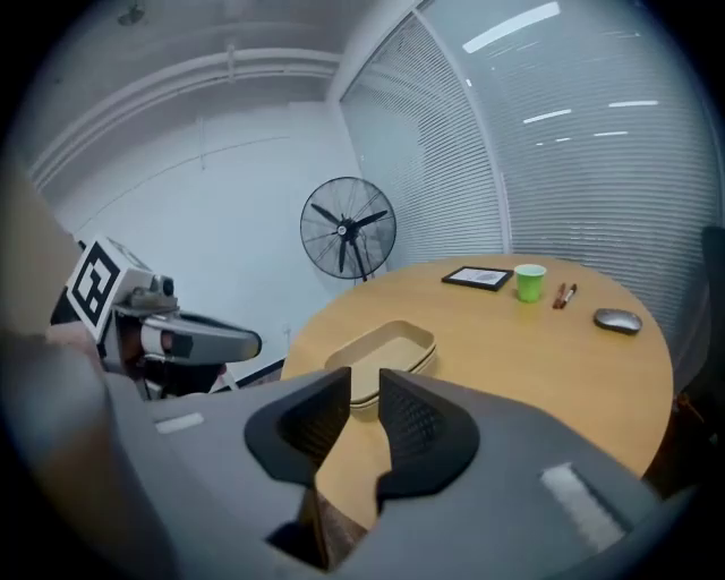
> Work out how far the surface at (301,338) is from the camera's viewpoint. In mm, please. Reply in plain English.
The distance from the camera to the surface at (301,338) is 486mm.
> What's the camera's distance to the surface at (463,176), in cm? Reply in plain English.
The z-distance from the camera to the surface at (463,176) is 76.3cm.
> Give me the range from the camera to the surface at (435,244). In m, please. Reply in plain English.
The surface at (435,244) sits 1.109m from the camera.
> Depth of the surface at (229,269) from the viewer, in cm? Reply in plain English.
Along the camera's viewing axis, the surface at (229,269) is 122.5cm out.
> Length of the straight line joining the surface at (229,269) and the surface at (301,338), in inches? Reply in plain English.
The estimated distance from the surface at (301,338) to the surface at (229,269) is 49.2in.
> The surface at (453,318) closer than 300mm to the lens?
No.
